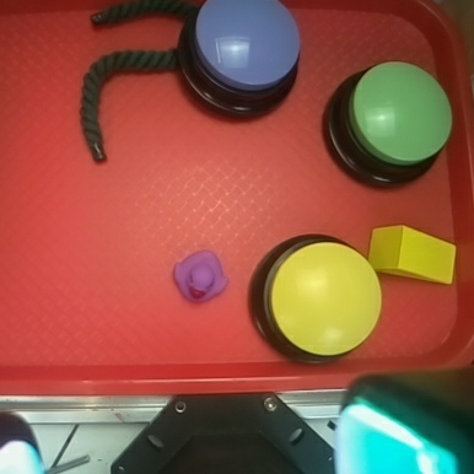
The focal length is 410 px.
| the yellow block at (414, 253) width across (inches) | 1.2 |
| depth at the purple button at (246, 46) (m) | 0.257 |
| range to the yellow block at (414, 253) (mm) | 266 |
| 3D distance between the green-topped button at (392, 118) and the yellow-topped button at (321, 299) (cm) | 13.0 |
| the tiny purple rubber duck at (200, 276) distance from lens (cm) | 25.5 |
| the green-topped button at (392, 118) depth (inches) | 10.2 |
